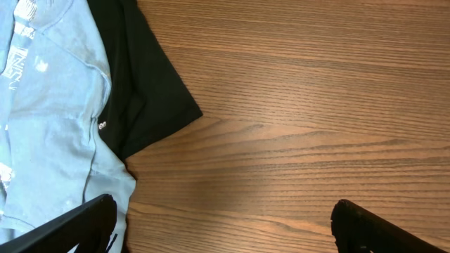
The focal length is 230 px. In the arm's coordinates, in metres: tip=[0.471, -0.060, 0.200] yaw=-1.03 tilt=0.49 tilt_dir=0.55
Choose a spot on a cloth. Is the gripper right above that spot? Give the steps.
Cloth: at (152, 108)
Spot straight below the gripper: (225, 158)
Gap right in the picture ~ -0.097 m
Gap up in the picture ~ 0.064 m
Picture right, in the arm's axes = (cos(yaw), sin(yaw)) = (cos(-1.03), sin(-1.03)) = (0.515, -0.857)
Picture up, in the arm's axes = (-sin(yaw), cos(yaw)) = (0.857, 0.515)
Move = gap right * picture right + gap up * picture up = -0.097 * (0.515, -0.857) + 0.064 * (0.857, 0.515) = (0.005, 0.116) m
Goal = tip + move = (0.471, -0.060) + (0.005, 0.116) = (0.476, 0.056) m
Length of the move = sqrt(0.005**2 + 0.116**2) = 0.116 m
Lined up (within 0.02 m)? 0.116 >= 0.02, so no
